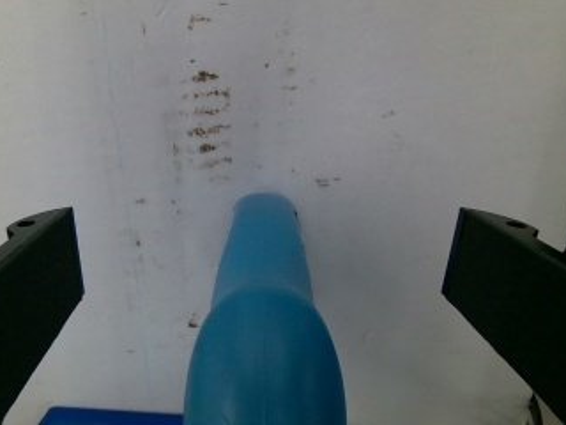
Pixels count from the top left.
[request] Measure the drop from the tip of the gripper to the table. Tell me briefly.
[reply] I'd estimate 0.15 m.
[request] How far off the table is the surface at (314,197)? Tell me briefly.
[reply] Its height is 0.00 m.
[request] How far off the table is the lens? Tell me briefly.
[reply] The camera is at 0.26 m.
